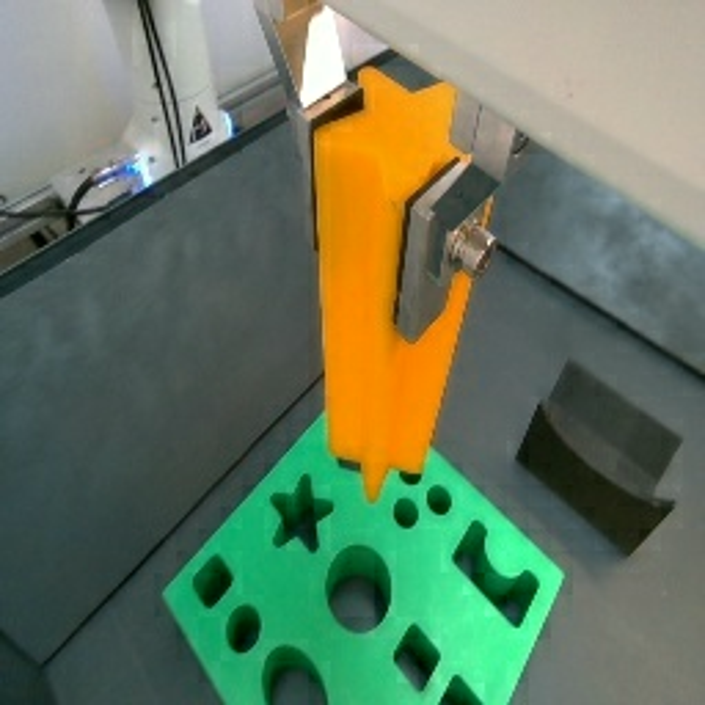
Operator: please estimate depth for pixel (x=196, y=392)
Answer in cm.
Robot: Somewhere near 43 centimeters.
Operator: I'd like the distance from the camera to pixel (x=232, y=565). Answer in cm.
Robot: Close to 35 centimeters.
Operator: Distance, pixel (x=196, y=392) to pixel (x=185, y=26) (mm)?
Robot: My estimate is 350 millimeters.
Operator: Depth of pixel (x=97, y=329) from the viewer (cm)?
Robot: 38 centimeters.
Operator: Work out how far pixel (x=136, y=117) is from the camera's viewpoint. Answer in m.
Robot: Pixel (x=136, y=117) sits about 0.58 meters away.
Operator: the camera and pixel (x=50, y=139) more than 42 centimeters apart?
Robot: Yes.
